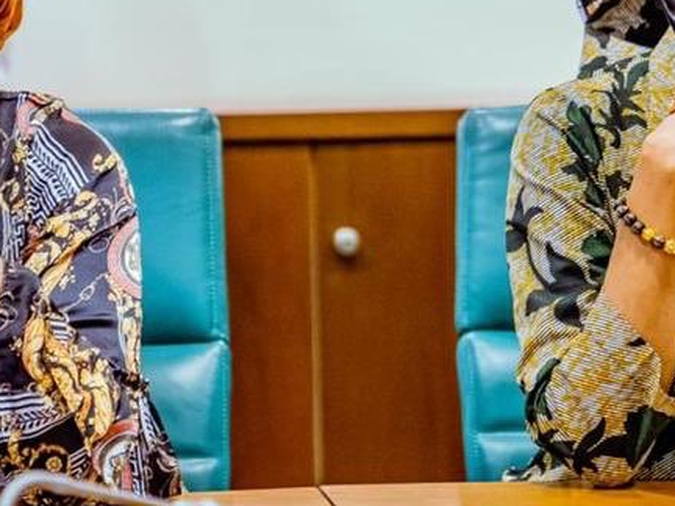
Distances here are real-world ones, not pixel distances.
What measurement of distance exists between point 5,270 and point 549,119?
2.08ft

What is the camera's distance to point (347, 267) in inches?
98.9

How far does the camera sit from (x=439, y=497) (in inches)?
62.2

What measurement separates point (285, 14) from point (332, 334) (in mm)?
793

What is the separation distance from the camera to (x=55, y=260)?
175cm

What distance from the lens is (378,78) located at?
3084 mm

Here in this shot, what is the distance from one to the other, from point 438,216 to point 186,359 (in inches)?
25.0

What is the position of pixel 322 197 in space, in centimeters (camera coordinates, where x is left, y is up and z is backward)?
(2, 8, -251)

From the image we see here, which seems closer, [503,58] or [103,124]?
[103,124]

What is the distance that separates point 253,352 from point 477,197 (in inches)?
18.6

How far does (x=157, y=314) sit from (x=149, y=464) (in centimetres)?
40

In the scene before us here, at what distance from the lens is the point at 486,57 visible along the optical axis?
3102 millimetres

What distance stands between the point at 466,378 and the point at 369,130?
1.70ft

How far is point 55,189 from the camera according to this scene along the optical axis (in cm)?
181

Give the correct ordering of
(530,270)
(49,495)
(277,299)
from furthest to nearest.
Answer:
1. (277,299)
2. (530,270)
3. (49,495)

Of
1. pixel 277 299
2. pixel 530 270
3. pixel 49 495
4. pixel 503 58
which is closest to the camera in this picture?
pixel 49 495

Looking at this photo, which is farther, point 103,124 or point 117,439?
point 103,124

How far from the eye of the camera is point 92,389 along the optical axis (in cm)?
162

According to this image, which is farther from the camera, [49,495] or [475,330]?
[475,330]

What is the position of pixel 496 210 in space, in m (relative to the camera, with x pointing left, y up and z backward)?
(-0.20, 0.05, -2.16)

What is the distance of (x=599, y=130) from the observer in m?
1.93

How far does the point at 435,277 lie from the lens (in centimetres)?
253

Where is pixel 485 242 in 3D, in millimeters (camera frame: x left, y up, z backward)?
(-184, 13, -2144)
